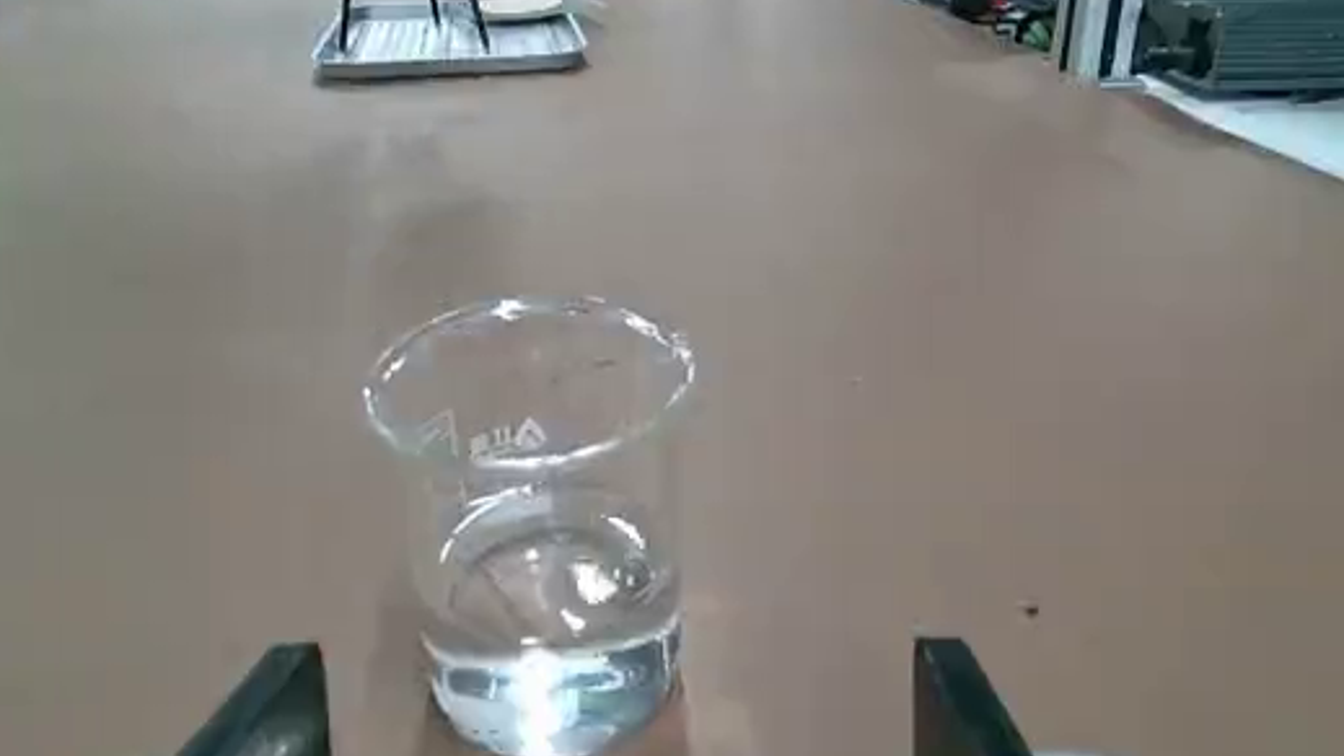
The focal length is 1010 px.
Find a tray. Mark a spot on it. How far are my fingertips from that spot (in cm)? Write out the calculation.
Where the fingertips would meet: pixel (629, 645), depth ≈ 15.6 cm
Tray: pixel (521, 45), depth ≈ 77.5 cm
Ahead = object depth − fingertip depth = 77.5 − 15.6 = 61.9 cm
Right of the fingertips ≈ -11.7 cm
Down from the fingertips ≈ -24.7 cm
Distance = √(ahead² + right² + down²) = √(61.9² + (-11.7)² + (-24.7)²) = 67.7 cm
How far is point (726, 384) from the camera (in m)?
0.319
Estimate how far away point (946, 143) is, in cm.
56.0
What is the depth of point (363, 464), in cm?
27.9
